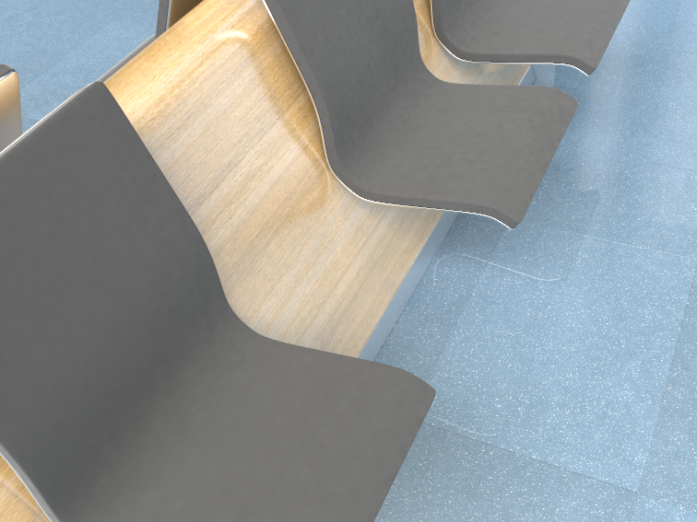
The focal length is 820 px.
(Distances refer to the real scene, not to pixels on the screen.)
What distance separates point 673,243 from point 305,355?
46.9 inches

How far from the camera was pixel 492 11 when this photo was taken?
2417 millimetres

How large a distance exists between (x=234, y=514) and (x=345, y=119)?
922 millimetres

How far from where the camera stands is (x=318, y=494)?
4.04ft

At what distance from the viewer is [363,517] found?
1.22 metres

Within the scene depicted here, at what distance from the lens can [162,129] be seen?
4.72 ft

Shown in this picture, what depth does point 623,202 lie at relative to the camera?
7.65 feet

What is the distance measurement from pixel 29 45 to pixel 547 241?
7.78 feet

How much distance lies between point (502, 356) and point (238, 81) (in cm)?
88

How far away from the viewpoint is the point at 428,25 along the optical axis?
225 centimetres

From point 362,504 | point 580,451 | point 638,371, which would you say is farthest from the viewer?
point 638,371

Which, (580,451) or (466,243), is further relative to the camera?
(466,243)

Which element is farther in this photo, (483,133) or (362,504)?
(483,133)

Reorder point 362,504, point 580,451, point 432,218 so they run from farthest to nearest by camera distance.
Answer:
point 432,218 → point 580,451 → point 362,504

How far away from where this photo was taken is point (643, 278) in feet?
6.89

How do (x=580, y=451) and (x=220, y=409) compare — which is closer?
(x=220, y=409)

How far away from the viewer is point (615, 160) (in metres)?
2.48

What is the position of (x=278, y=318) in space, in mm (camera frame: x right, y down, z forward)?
(-144, 118, 1682)

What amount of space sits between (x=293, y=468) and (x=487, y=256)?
3.58 feet

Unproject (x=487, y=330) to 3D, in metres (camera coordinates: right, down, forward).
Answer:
(0.34, 0.17, 2.01)

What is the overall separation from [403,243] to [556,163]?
2.18 ft

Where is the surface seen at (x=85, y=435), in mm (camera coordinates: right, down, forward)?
(-397, 263, 1209)

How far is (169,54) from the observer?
1528 mm
